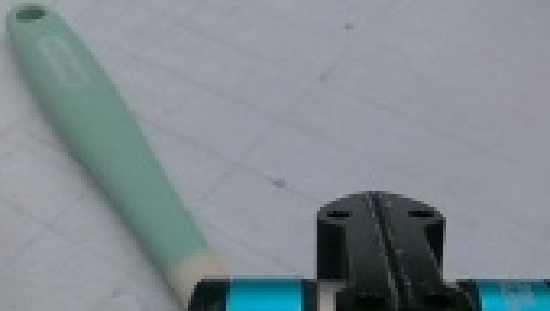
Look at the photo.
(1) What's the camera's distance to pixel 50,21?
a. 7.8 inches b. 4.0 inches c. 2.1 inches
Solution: a
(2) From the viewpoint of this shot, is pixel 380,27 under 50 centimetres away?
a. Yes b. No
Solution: a
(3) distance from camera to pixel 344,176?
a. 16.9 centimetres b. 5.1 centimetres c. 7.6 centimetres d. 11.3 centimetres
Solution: a
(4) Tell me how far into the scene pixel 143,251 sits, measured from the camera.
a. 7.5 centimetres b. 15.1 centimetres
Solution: b
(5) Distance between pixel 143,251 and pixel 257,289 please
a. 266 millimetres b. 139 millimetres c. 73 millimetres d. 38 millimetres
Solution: c
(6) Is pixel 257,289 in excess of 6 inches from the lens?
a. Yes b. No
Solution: b
